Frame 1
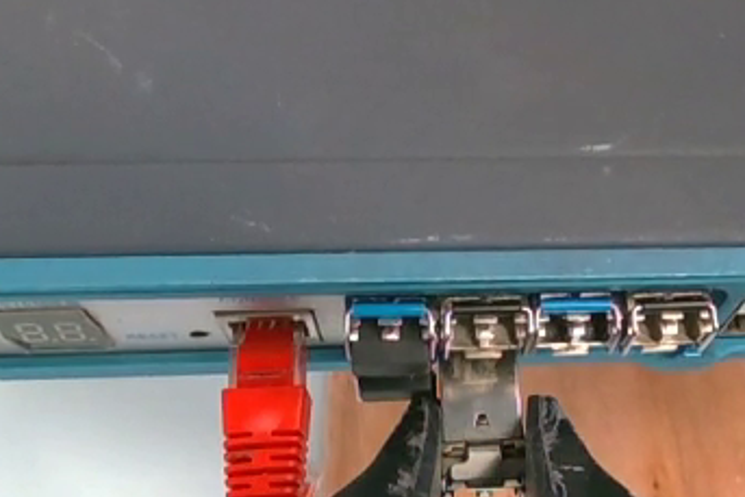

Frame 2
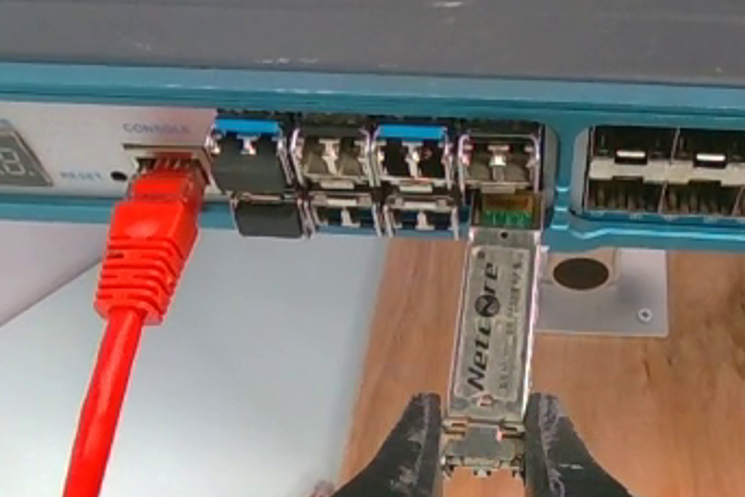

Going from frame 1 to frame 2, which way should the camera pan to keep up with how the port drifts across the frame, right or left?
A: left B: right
A
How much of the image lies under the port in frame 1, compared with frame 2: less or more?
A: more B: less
B
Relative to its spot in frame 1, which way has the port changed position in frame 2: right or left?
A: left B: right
A
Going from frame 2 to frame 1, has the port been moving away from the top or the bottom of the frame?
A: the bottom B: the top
B
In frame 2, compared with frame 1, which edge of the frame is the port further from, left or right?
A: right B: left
A
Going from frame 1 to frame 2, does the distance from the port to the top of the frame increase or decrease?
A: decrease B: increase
A
